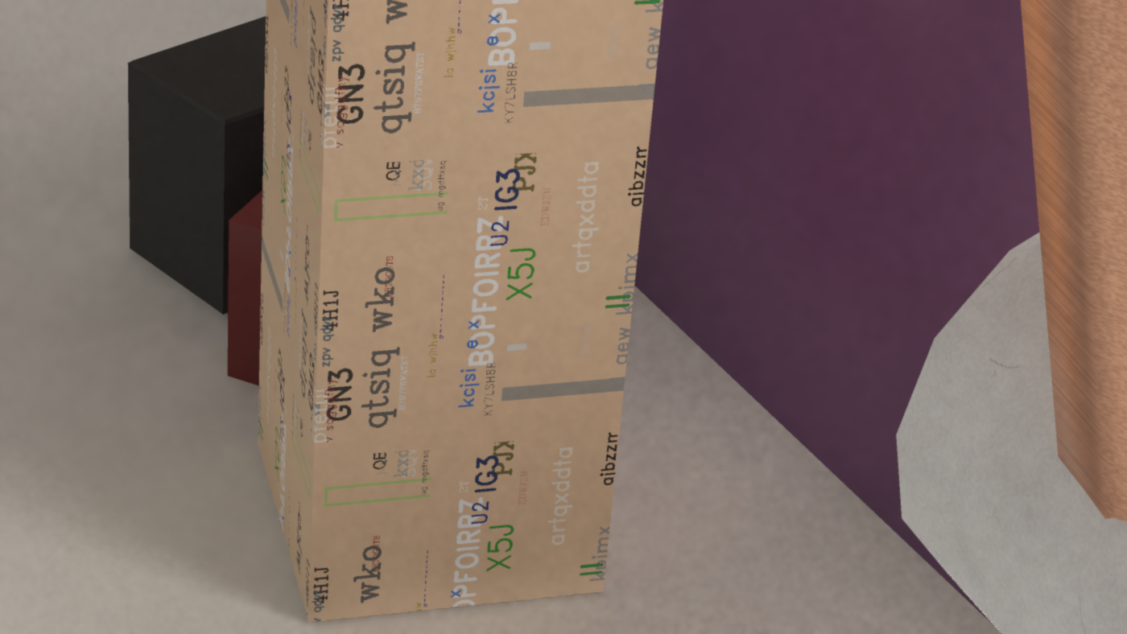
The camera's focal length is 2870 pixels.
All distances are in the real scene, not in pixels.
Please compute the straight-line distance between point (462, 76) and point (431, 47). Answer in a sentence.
Taking depth into account, point (462, 76) and point (431, 47) are 10 millimetres apart.
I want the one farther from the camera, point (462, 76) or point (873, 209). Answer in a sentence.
Seen from the camera, of point (462, 76) and point (873, 209) the further one is point (873, 209).
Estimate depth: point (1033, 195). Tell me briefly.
Point (1033, 195) sits 609 millimetres from the camera.
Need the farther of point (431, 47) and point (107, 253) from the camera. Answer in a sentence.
Between point (431, 47) and point (107, 253), the more distant from the lens is point (107, 253).
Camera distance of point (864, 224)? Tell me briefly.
The depth at point (864, 224) is 667 millimetres.
